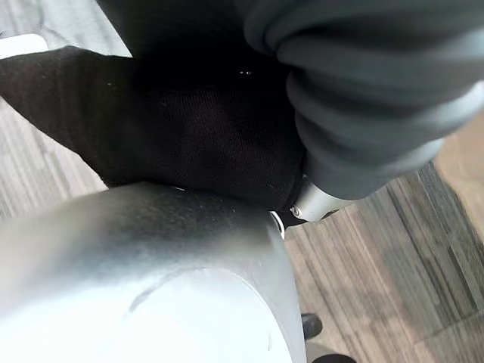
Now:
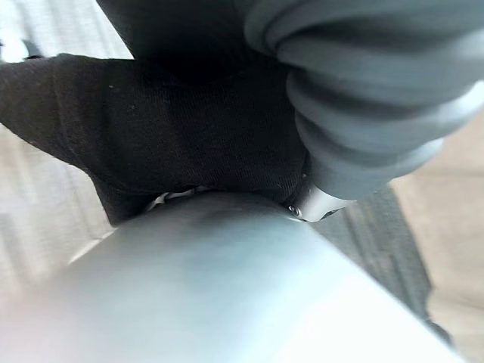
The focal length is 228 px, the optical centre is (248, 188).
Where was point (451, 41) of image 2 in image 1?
on the gripper
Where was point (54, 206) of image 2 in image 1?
hidden
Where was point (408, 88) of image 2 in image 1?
on the gripper
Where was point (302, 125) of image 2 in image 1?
on the gripper
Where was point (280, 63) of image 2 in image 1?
on the gripper
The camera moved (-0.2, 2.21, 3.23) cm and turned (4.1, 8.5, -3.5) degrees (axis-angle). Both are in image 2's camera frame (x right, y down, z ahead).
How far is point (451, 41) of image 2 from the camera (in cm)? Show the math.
Same point in image 1: it moves with the camera, so can't triangulate
Depth ≈ 3.8 cm
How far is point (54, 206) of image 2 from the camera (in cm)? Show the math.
Same point in image 1: hidden, so can't triangulate
Depth ≈ 48.3 cm
